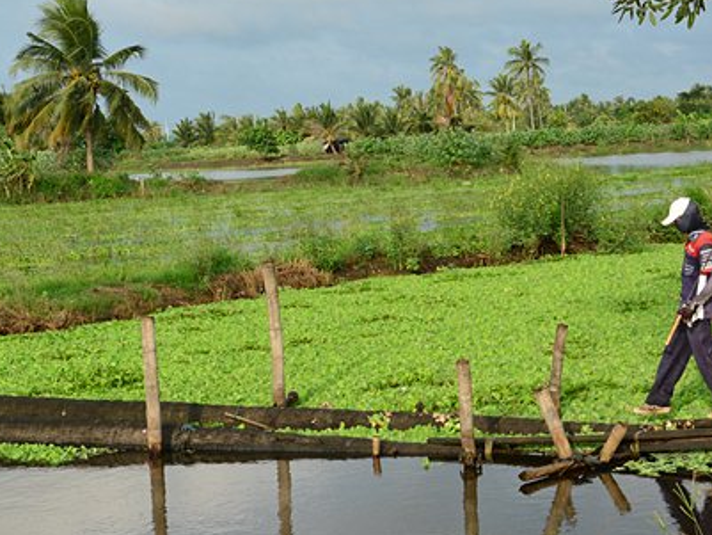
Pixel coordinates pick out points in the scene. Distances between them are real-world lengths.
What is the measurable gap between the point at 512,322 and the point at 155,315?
5.35 meters

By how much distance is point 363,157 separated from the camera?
5048cm

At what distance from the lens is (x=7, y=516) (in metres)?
9.56

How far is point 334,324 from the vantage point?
16.2 m

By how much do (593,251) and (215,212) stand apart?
51.0 ft

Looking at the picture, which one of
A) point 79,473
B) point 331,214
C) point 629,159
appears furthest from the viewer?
point 629,159

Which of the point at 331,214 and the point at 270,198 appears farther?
the point at 270,198

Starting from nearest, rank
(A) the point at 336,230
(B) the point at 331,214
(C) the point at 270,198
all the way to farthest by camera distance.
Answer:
(A) the point at 336,230
(B) the point at 331,214
(C) the point at 270,198

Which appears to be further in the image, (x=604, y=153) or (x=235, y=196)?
(x=604, y=153)

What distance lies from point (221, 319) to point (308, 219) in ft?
47.1

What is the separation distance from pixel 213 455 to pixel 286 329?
4931 millimetres

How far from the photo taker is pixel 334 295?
18.8 m

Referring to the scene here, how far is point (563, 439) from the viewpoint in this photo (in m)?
9.39

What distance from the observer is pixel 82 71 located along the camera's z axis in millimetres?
45166

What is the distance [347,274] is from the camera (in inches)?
836

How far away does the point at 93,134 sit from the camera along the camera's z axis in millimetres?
45651

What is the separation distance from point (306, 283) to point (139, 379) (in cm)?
691

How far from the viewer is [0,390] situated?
13328 mm

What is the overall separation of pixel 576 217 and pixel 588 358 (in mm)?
10048

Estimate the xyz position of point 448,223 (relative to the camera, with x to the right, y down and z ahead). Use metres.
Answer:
(2.19, -1.05, 30.10)

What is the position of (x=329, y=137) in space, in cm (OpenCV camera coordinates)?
(-148, -718, 7024)

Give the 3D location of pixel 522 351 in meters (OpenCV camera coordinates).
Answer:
(1.81, 0.91, 13.77)

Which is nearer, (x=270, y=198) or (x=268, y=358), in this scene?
(x=268, y=358)
